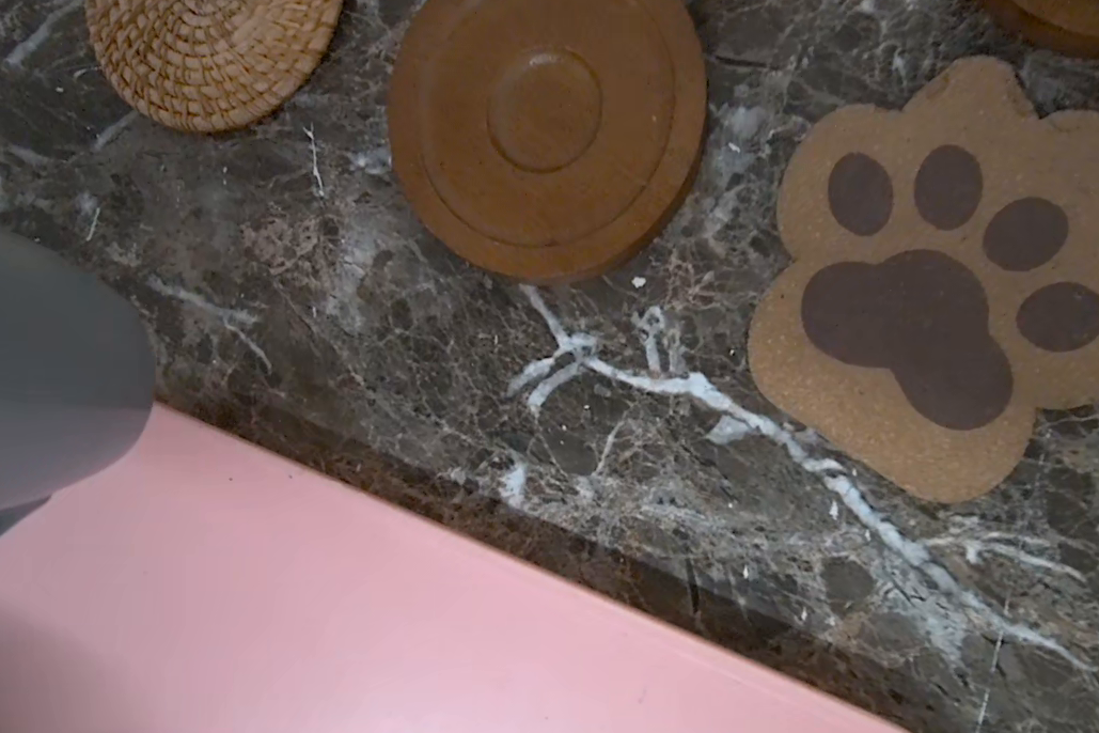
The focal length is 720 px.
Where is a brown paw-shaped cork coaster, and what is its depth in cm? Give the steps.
Position in the image: (959, 305)
Edge pixels: (847, 452), (1055, 115)
Size in the image = sqrt((1055 - 847)**2 + (452 - 115)**2) = 396 px
Actual size ~ 11.4 cm
Depth = focal length * actual size / size in the image = 720 * 11.4 / 396 = 20.7 cm
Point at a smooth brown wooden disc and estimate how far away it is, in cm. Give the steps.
Position in the image: (547, 95)
Edge pixels: (388, 106), (705, 106)
Size in the image = 705 - 388 = 317 px
Actual size ~ 10.8 cm
Depth = focal length * actual size / size in the image = 720 * 10.8 / 317 = 24.5 cm
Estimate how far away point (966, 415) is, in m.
0.218
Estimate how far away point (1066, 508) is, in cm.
21.9
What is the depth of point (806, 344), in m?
0.226
